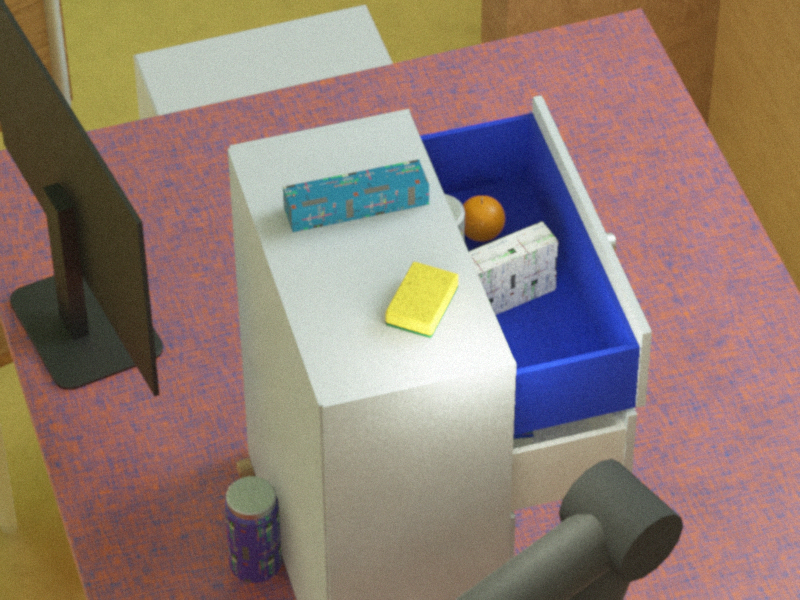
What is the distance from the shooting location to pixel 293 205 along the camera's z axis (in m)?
3.695

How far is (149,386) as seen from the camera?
164.15 inches

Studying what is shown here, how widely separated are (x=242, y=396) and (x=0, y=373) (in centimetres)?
136.5

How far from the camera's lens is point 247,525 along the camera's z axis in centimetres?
400.8

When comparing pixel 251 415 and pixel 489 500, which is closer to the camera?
pixel 489 500

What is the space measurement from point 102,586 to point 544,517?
62.1 centimetres

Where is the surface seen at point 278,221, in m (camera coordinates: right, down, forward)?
(-0.151, -0.098, 3.729)

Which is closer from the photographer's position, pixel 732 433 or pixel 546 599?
pixel 546 599

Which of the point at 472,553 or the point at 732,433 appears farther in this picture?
the point at 732,433

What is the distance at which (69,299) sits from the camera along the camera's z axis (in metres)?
4.334

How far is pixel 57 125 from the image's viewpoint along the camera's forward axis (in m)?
4.131

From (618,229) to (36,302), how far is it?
34.89 inches

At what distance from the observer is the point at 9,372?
5.601 meters

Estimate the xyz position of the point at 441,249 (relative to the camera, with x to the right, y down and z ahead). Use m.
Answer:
(0.051, -0.062, 3.695)

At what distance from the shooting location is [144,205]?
4.599 m

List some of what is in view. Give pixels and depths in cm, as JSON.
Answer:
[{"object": "block", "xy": [245, 468], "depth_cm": 422.1}, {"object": "sponge", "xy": [422, 299], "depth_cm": 360.4}]

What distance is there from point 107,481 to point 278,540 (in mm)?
303

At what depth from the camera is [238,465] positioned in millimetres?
4226
